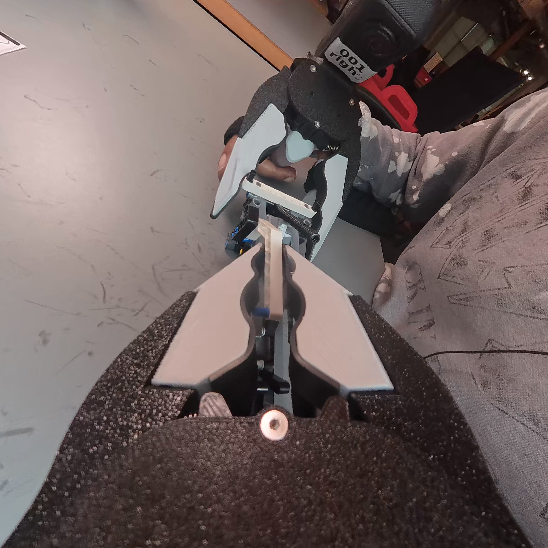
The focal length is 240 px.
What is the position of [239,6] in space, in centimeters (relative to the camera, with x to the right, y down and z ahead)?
(-7.1, -55.1, 48.3)

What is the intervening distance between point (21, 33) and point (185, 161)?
170 mm

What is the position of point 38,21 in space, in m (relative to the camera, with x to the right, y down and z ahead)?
(-0.228, -0.245, 0.228)

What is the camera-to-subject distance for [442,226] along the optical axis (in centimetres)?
28.0

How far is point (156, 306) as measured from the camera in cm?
16.6

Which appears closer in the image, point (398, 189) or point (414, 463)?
point (414, 463)

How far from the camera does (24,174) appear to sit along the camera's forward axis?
0.525 feet

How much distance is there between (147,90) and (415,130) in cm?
100.0

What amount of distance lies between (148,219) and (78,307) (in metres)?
0.083

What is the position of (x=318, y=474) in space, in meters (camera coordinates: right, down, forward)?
(0.008, 0.037, 0.045)

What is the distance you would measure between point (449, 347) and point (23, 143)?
382 mm

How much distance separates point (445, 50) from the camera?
14.341 ft

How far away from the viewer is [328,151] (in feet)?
0.752

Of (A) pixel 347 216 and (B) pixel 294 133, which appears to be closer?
(B) pixel 294 133

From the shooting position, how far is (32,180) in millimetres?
161

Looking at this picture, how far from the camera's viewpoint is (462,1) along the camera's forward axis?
407.0cm

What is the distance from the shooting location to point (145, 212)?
19.5 centimetres

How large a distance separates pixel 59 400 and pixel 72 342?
1.15 inches

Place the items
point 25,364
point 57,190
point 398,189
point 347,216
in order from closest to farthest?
point 25,364 → point 57,190 → point 347,216 → point 398,189

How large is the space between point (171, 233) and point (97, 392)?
15.4cm

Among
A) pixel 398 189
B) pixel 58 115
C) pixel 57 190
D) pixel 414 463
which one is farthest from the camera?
pixel 398 189

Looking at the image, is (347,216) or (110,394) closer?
(110,394)

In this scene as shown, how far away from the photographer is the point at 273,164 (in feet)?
0.865
